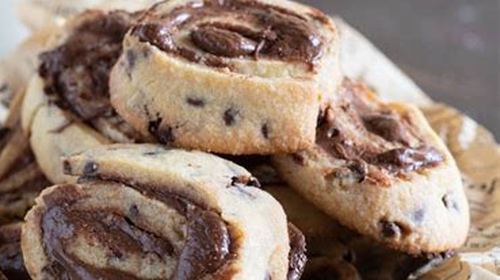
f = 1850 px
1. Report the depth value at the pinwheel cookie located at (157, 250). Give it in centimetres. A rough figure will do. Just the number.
49
